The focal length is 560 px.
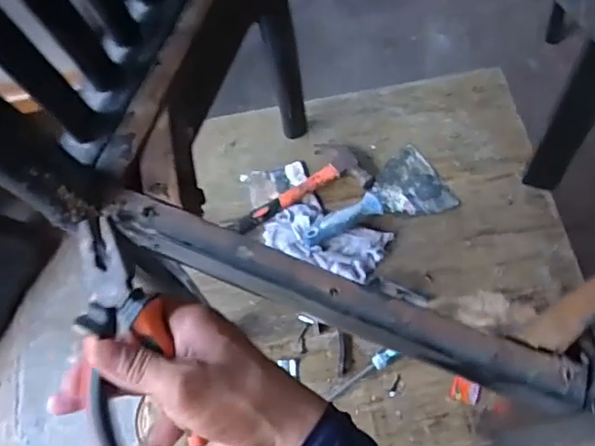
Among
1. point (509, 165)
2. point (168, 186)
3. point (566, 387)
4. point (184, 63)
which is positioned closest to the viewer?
point (566, 387)

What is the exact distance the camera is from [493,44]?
1.55 meters

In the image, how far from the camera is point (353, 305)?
33.9cm

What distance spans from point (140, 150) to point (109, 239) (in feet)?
0.22

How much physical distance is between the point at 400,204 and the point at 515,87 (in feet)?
3.26

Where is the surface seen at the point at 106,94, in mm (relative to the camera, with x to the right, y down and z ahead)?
(-134, -93, 425)

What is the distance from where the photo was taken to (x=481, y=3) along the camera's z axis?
4.951 feet

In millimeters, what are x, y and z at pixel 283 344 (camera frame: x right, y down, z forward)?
(-14, 160, 758)

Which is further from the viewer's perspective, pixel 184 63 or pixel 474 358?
pixel 184 63

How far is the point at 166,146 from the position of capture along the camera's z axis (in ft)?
1.33

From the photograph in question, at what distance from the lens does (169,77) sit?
0.43 m

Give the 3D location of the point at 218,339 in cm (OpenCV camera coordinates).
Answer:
(-4.6, 7.0, 35.4)

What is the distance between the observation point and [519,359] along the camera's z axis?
1.009ft

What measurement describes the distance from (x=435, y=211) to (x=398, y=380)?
0.792 feet

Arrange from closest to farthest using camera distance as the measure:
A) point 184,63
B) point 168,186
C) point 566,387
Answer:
point 566,387, point 168,186, point 184,63

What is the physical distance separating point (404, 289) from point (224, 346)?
0.45 metres

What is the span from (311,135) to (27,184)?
57.8 cm

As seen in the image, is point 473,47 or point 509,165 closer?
point 509,165

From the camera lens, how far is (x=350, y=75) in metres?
1.53

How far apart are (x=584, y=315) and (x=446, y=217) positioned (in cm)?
47.6

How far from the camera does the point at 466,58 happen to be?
5.202 ft

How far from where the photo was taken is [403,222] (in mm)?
780

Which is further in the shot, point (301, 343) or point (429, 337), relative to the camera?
point (301, 343)
